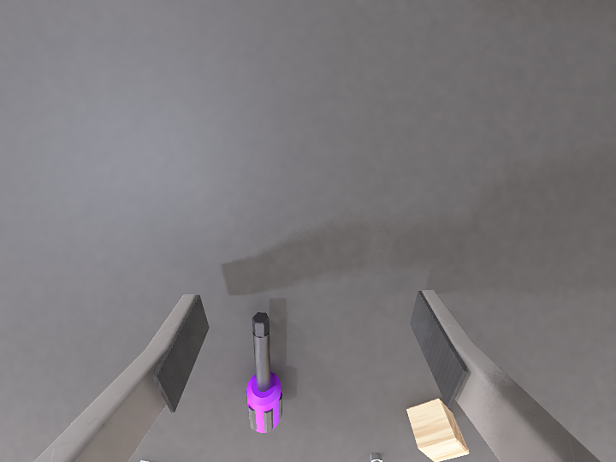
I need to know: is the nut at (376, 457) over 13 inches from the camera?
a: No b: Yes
a
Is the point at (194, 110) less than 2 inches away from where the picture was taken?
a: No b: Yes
a
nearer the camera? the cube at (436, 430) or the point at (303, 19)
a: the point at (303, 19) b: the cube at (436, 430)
a
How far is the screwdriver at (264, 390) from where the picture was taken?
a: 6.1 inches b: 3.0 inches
a
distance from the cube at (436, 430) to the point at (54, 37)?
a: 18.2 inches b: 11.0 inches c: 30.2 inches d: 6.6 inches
b
